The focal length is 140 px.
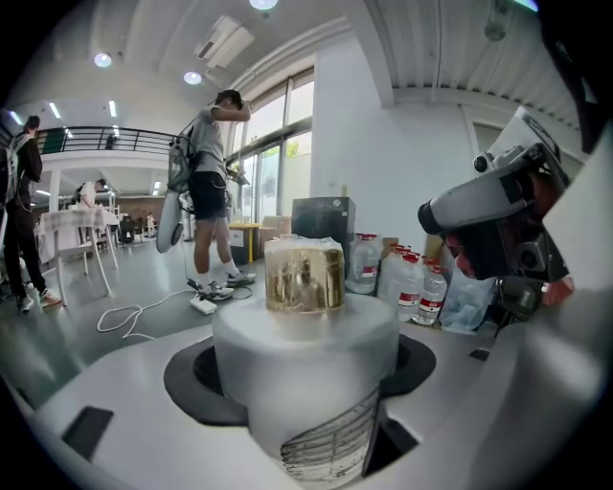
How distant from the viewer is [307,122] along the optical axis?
2.354 m

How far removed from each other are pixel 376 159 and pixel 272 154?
2422mm

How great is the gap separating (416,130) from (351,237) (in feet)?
5.590

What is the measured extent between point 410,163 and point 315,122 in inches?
66.44

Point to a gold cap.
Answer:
(305, 278)

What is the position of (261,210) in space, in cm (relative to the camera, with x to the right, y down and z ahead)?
(-110.2, -90.0, 341.3)

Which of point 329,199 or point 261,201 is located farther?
point 261,201

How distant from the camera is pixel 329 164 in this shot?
2040 millimetres

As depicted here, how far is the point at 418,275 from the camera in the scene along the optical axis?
0.840 meters

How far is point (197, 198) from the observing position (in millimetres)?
788

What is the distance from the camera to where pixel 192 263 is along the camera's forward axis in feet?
5.816

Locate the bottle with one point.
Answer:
(305, 359)

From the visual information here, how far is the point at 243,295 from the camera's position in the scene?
112.2 centimetres

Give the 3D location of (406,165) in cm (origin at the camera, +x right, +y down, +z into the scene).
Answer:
(126.8, -103.0, 146.3)

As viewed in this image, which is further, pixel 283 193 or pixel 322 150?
pixel 283 193

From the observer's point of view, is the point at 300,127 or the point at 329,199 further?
the point at 300,127

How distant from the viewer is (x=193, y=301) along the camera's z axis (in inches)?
33.78

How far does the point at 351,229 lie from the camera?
1.425m

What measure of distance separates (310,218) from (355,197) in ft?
3.043
